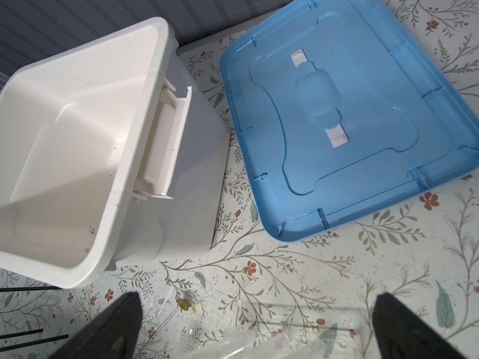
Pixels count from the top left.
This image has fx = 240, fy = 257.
1. The blue lid doesn't move. Which direction in the frame, up or down, does the open white box at column 39, row 272 have to travel to reach it?
Up.
2. To reach where the blue lid sits, must the open white box at column 39, row 272 move closer to the camera or farther from the camera?
Farther.
3. Horizontally in the photo, is the path from the open white box at column 39, row 272 to the blue lid to the right or to the left?
Right.
